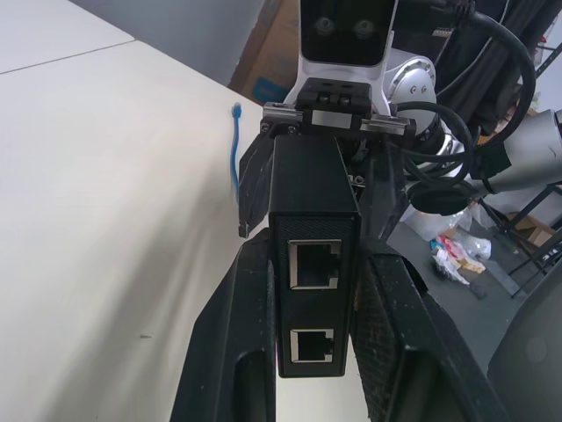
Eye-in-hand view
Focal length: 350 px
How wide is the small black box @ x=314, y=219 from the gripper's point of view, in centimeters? roughly 1.9cm
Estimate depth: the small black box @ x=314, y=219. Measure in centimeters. roughly 7.6cm
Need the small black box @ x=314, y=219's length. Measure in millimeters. roughly 74mm
